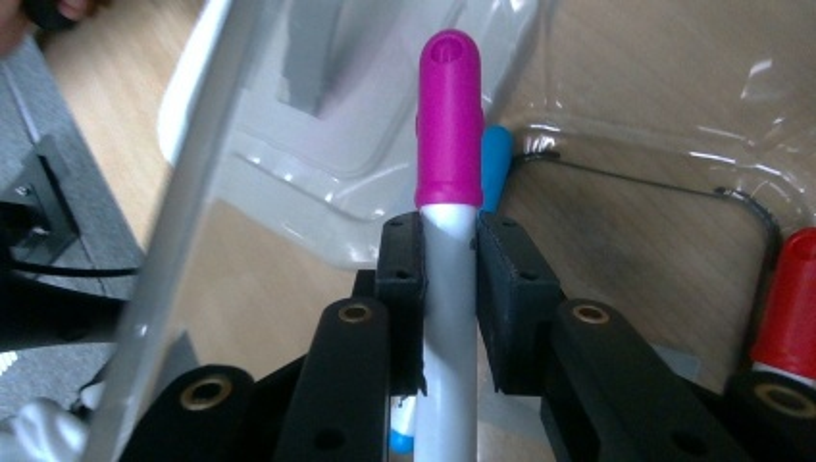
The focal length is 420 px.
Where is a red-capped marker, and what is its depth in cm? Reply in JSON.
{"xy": [791, 299], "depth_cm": 13.2}
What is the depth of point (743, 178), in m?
0.155
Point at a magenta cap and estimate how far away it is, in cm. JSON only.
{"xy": [449, 124], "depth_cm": 9.6}
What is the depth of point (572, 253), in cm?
16.9
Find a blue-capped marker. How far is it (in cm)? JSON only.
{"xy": [495, 164], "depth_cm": 16.6}
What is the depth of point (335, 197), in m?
0.199
